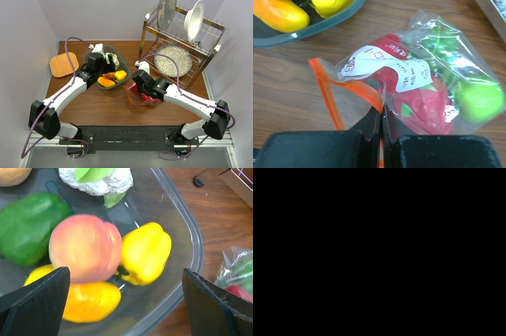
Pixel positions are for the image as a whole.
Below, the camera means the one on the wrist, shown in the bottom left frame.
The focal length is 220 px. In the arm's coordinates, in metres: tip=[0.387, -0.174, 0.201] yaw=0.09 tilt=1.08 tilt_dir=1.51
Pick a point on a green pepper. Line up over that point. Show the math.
Green pepper: at (23, 227)
Going straight down, the gripper lands at: (103, 277)
Error right in the image ≈ -0.089 m
Error up in the image ≈ 0.053 m
Image right, in the arm's axes = (cos(yaw), sin(yaw)) = (cos(0.09), sin(0.09)) = (0.996, 0.090)
Image up, in the arm's axes = (-sin(yaw), cos(yaw)) = (-0.090, 0.996)
Move = error right × image right + error up × image up = -0.089 × (0.996, 0.090) + 0.053 × (-0.090, 0.996) = (-0.093, 0.045) m
Goal = tip + move = (0.387, -0.174) + (-0.093, 0.045) = (0.294, -0.129) m
Length of the move = √((-0.093)² + 0.045²) = 0.103 m
Already lined up (within 0.02 m)? 0.103 ≥ 0.02, so no
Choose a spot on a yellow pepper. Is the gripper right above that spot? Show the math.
Yellow pepper: at (145, 251)
Going straight down, the gripper lands at: (103, 277)
Error right in the image ≈ 0.055 m
Error up in the image ≈ 0.034 m
Image right, in the arm's axes = (cos(yaw), sin(yaw)) = (cos(0.09), sin(0.09)) = (0.996, 0.090)
Image up, in the arm's axes = (-sin(yaw), cos(yaw)) = (-0.090, 0.996)
Move = error right × image right + error up × image up = 0.055 × (0.996, 0.090) + 0.034 × (-0.090, 0.996) = (0.052, 0.039) m
Goal = tip + move = (0.387, -0.174) + (0.052, 0.039) = (0.439, -0.135) m
Length of the move = √(0.052² + 0.039²) = 0.065 m
Lined up (within 0.02 m)? 0.065 ≥ 0.02, so no
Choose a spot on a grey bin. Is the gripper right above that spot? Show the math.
Grey bin: at (180, 206)
Going straight down, the gripper lands at: (103, 277)
Error right in the image ≈ 0.101 m
Error up in the image ≈ 0.096 m
Image right, in the arm's axes = (cos(yaw), sin(yaw)) = (cos(0.09), sin(0.09)) = (0.996, 0.090)
Image up, in the arm's axes = (-sin(yaw), cos(yaw)) = (-0.090, 0.996)
Move = error right × image right + error up × image up = 0.101 × (0.996, 0.090) + 0.096 × (-0.090, 0.996) = (0.092, 0.105) m
Goal = tip + move = (0.387, -0.174) + (0.092, 0.105) = (0.479, -0.069) m
Length of the move = √(0.092² + 0.105²) = 0.140 m
Lined up (within 0.02 m)? 0.140 ≥ 0.02, so no
